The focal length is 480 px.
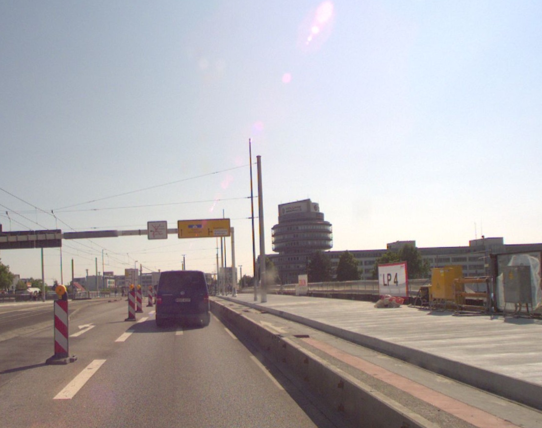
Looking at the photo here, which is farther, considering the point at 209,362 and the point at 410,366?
the point at 410,366

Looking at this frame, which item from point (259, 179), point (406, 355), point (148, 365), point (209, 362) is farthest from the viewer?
point (259, 179)

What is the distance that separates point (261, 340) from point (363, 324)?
4.73 metres

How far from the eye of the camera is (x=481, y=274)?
1700 cm

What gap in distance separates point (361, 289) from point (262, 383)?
78.1 feet

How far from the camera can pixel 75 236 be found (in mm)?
50190

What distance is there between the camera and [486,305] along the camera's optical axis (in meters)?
16.4

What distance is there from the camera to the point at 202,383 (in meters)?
6.79

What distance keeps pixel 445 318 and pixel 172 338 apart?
7842 mm

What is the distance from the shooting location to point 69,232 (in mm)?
50212

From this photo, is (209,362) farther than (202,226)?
No

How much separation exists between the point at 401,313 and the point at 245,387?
11.4 m

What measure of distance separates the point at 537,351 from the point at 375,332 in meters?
3.89

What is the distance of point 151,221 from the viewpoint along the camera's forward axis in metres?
51.8

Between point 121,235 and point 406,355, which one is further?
point 121,235

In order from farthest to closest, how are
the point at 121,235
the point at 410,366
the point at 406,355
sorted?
the point at 121,235, the point at 406,355, the point at 410,366

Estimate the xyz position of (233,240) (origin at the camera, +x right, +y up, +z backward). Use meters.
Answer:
(-4.52, -2.85, -53.23)

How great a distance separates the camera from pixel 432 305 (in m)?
19.7

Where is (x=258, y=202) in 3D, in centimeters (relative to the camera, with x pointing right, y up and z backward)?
(-111, 77, -3259)

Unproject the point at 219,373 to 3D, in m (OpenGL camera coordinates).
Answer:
(-0.85, -2.53, -7.46)

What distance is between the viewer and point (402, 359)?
9821 millimetres

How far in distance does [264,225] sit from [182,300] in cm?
1759

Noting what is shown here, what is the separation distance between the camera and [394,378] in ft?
26.1
